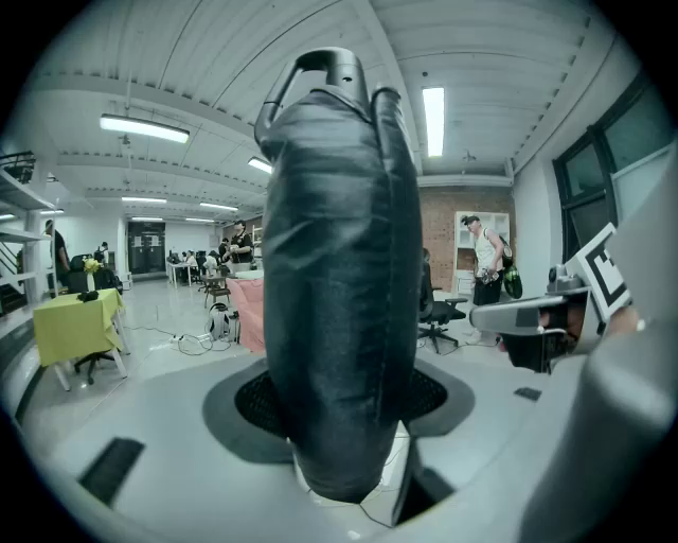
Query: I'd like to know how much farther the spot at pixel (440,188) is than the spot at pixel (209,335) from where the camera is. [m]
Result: Roughly 1.13 m.
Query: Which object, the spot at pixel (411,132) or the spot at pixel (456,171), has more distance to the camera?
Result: The spot at pixel (456,171) is more distant.
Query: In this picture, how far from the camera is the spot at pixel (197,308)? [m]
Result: About 2.31 m.
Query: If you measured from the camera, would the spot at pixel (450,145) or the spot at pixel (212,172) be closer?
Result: Pretty sure it's the spot at pixel (450,145).
